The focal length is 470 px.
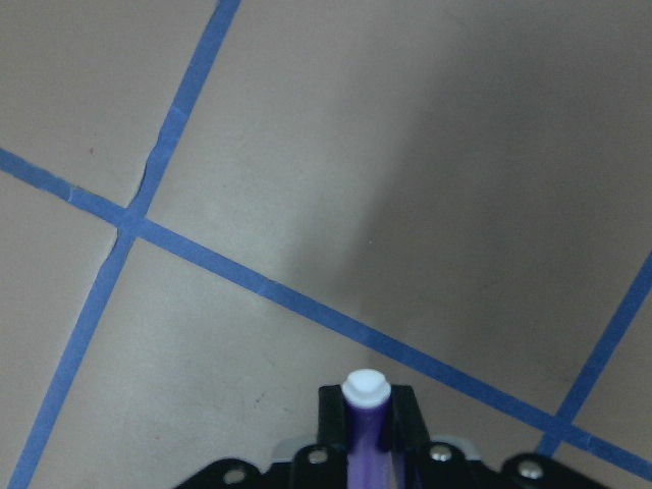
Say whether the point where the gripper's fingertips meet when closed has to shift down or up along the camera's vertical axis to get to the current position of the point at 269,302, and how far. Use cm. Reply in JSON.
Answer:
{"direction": "up", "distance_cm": 2.9}

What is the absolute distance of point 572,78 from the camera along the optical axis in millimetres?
222

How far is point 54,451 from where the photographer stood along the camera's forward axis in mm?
254

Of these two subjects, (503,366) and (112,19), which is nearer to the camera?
(112,19)

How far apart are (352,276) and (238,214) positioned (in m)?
0.065

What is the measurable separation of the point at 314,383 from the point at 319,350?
18mm

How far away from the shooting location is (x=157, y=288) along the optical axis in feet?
0.792

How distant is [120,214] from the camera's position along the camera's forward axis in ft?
0.770

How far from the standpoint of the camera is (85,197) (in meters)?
0.233

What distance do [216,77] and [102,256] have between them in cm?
10.7

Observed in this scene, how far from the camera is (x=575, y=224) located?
232mm

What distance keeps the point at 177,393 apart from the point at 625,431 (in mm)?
238

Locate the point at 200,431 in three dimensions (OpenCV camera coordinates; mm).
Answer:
(-70, 100, 251)

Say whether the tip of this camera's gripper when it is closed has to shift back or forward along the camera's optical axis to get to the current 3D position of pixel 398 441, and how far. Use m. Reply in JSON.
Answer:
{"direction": "back", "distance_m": 0.024}

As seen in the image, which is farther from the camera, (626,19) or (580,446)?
(580,446)

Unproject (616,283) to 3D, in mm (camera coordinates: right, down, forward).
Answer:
(144, 20, 236)

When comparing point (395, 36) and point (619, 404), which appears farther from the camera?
point (619, 404)

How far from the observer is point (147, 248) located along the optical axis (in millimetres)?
238

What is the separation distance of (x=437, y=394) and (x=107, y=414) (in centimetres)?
17.5

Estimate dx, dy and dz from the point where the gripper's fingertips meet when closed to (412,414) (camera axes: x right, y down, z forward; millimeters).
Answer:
(12, -9, -24)

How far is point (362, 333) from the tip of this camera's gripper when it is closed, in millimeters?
81

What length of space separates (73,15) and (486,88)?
196 millimetres

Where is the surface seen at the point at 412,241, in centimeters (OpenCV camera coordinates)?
(4.1, -0.1, 23.5)

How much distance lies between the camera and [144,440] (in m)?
0.253

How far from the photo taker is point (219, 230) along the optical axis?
0.236 meters
